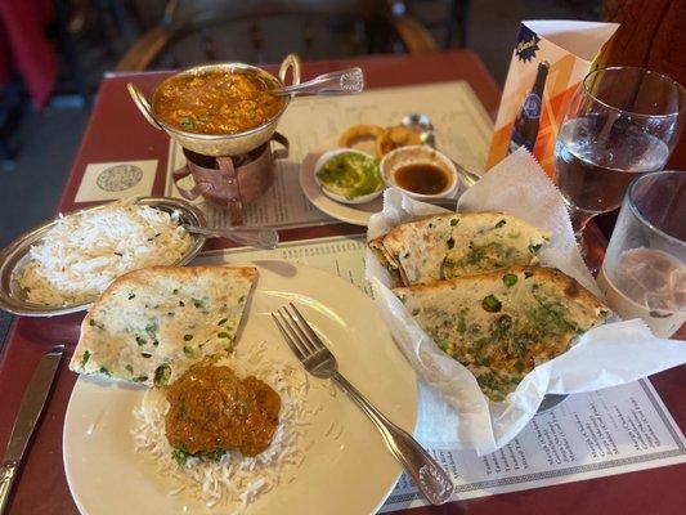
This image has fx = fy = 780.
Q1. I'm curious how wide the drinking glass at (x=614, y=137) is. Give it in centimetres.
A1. Somewhere near 8.3cm.

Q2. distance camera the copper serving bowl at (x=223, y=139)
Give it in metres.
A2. It's roughly 0.610m from the lens.

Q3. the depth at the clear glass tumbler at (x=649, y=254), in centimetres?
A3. I'd estimate 54.2cm.

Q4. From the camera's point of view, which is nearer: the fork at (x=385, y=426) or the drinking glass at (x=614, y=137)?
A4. The fork sits closer.

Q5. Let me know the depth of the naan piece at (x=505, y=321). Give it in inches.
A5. About 21.0in from the camera.

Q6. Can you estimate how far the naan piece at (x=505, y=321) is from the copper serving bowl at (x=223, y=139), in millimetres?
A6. ~257mm

